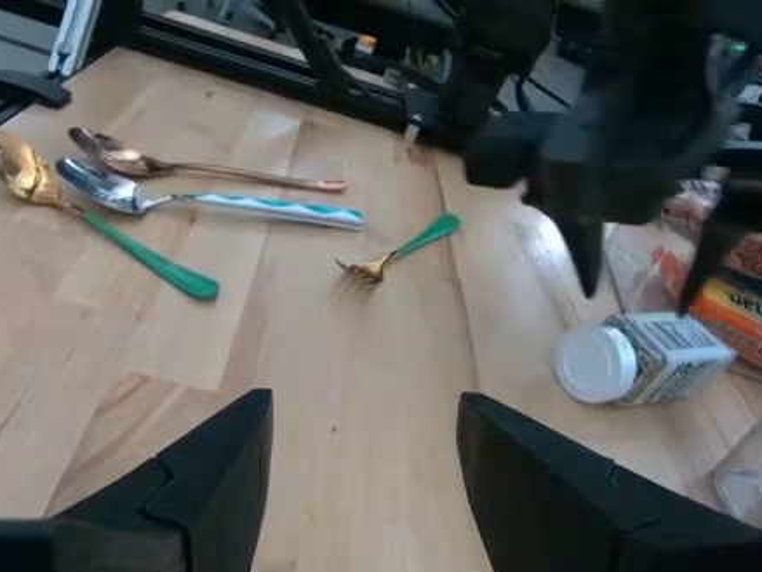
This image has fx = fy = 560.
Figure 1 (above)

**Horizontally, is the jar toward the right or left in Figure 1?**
right

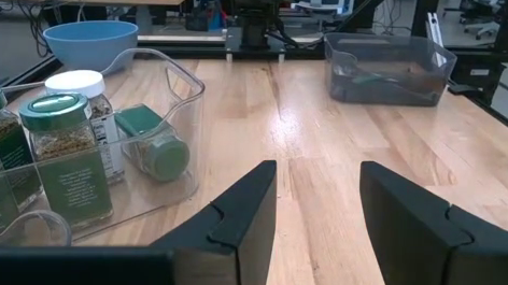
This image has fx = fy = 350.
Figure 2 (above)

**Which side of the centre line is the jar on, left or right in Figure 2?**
left

